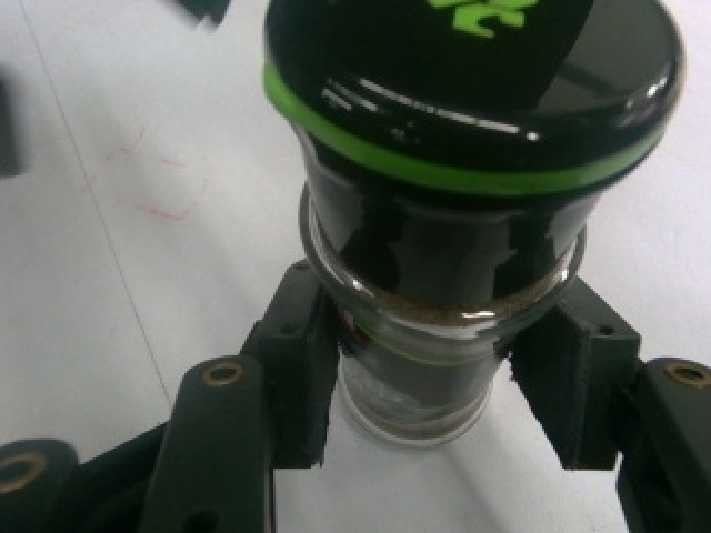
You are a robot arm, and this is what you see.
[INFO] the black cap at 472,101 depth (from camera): 4 centimeters.
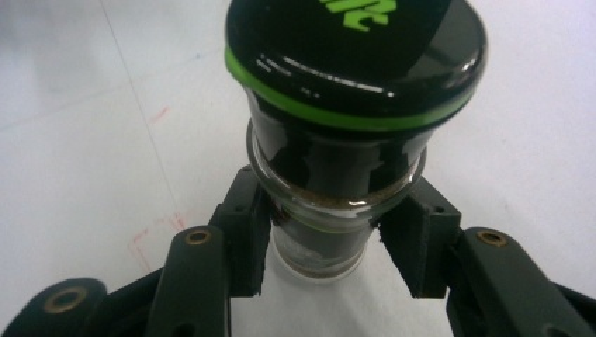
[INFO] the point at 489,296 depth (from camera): 5 centimeters.
